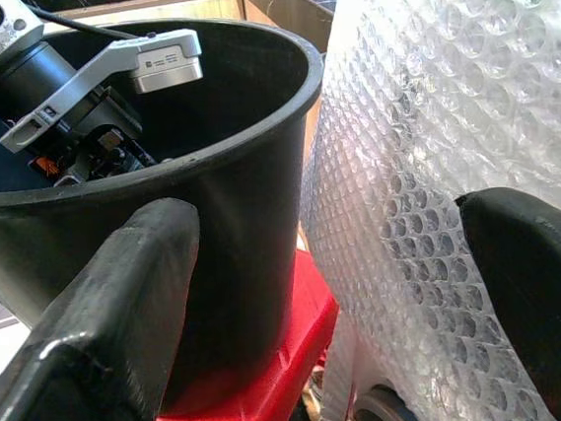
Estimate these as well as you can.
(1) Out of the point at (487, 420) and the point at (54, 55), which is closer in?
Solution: the point at (487, 420)
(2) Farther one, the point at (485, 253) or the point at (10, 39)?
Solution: the point at (10, 39)
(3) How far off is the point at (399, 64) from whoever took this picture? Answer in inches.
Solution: 6.1in
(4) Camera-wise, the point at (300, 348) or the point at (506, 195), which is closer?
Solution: the point at (506, 195)
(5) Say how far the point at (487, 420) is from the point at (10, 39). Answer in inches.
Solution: 10.1in
